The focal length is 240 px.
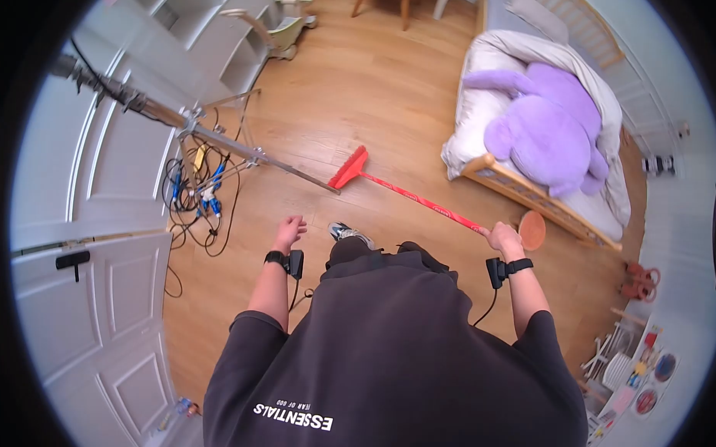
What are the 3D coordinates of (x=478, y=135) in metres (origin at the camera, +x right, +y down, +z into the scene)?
(0.594, -0.447, 1.017)

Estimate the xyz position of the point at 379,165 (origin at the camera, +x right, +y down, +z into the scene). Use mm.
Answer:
(134, -365, 1451)

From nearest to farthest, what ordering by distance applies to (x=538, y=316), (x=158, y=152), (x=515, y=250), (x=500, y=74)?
1. (x=538, y=316)
2. (x=515, y=250)
3. (x=500, y=74)
4. (x=158, y=152)

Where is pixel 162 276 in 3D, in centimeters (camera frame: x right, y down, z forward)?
(-158.8, 39.1, 138.8)

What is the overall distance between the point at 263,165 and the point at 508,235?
1374 mm

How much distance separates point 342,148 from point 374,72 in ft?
2.064

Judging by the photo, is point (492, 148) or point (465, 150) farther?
point (465, 150)

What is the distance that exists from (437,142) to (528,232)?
2.904 feet

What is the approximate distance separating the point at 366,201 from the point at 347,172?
0.242m

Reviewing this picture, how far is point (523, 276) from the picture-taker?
39.4 cm

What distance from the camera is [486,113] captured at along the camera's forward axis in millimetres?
1008

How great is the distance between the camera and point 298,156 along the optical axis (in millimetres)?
1475

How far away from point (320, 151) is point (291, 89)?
54.4cm

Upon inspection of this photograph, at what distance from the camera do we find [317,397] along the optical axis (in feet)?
0.605

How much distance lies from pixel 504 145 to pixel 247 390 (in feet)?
3.999

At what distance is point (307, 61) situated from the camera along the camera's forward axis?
139.8cm

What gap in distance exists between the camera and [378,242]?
137.9cm

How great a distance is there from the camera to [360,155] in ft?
4.429

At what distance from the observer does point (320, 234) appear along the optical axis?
4.544 ft

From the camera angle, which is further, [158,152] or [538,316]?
[158,152]

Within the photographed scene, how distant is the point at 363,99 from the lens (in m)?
1.439

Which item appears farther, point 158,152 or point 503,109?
point 158,152

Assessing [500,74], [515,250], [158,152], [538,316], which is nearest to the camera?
[538,316]
